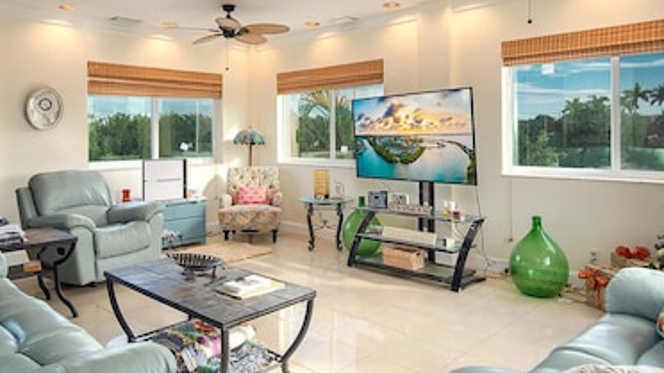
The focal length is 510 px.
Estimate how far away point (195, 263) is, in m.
3.140
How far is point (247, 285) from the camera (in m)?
2.844
